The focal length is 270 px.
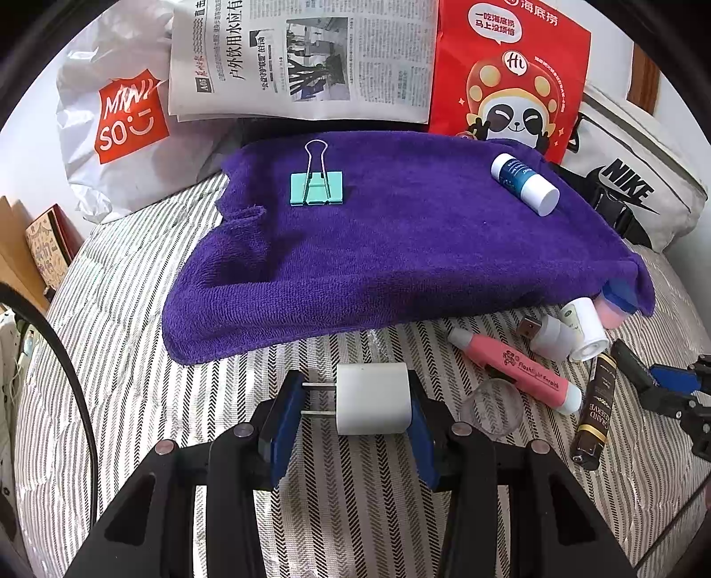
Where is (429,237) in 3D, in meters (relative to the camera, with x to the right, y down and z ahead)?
(0.055, -0.050, 0.181)

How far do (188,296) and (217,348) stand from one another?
0.032 m

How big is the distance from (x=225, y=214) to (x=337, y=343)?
0.331ft

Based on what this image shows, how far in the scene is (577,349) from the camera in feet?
0.378

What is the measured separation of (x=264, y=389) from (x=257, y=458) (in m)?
0.055

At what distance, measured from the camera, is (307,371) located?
12.8 cm

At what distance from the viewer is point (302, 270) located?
0.526 ft

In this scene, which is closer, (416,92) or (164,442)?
(164,442)

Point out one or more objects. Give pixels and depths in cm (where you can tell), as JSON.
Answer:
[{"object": "blue-and-white bottle", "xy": [525, 184], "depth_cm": 20.6}, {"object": "teal binder clip", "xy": [317, 189], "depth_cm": 19.8}, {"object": "black-and-gold tube", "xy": [596, 408]}, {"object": "white charger plug", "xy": [372, 399], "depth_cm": 10.0}, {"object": "red panda bag", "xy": [510, 75]}, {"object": "clear round lid", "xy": [491, 407]}]

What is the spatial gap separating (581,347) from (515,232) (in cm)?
11.8

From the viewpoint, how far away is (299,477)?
0.098 m

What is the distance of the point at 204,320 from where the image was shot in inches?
4.34

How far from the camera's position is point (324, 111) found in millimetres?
211

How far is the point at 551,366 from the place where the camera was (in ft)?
0.416

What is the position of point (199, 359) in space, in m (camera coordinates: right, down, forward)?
(-0.081, 0.027, 0.128)

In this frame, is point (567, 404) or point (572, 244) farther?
point (572, 244)

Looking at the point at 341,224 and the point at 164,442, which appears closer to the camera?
the point at 164,442

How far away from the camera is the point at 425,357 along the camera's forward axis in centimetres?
13.3
